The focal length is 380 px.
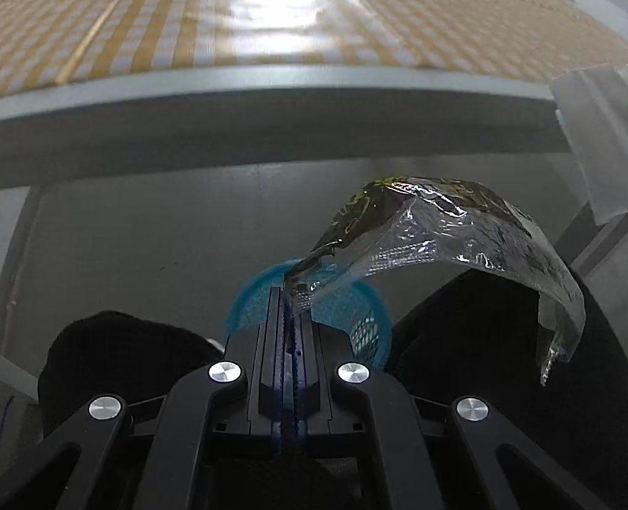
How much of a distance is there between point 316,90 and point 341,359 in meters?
0.116

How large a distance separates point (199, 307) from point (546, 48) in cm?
86.1

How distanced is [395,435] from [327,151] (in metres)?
0.149

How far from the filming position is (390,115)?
0.569ft

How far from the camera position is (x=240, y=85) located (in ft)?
0.495

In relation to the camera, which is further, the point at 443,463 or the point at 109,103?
the point at 109,103

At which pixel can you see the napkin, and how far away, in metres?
[604, 144], 0.144 metres

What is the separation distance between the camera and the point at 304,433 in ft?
0.245

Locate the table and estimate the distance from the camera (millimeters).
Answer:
(158, 132), 153 millimeters

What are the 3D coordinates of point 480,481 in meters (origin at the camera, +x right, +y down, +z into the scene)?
(0.030, 0.042, 0.055)

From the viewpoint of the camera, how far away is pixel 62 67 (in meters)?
0.152

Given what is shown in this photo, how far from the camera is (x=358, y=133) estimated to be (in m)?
0.179

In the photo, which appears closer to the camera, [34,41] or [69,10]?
[34,41]

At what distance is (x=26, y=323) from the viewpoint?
2.529ft

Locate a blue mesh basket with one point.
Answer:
[359, 315]

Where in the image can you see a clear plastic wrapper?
(455,231)

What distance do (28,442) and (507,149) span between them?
1011 mm

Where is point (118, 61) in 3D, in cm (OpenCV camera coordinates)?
(-10.0, -9.7, 15.7)

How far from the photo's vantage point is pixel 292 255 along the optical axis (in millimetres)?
1019

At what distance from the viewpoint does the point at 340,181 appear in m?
1.200

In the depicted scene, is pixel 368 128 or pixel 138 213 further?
pixel 138 213
